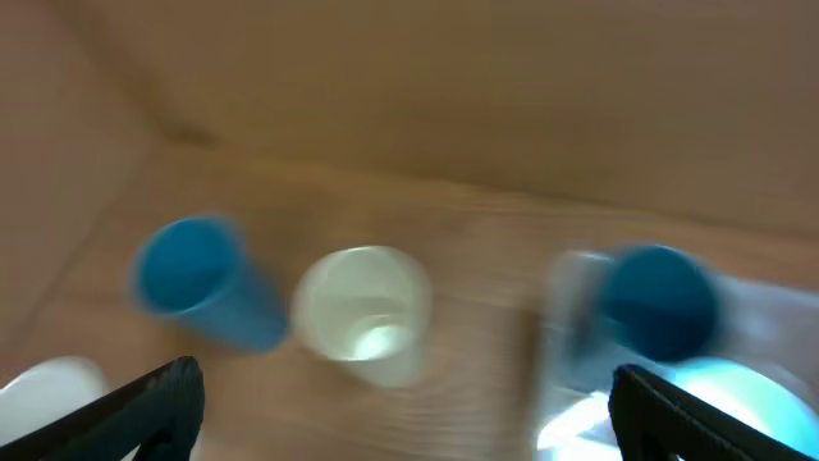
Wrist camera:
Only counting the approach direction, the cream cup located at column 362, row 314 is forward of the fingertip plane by 28.4 centimeters.
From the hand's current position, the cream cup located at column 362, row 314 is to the left.
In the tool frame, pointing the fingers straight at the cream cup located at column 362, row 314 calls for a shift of 5.0 centimeters to the left and 19.9 centimeters down.
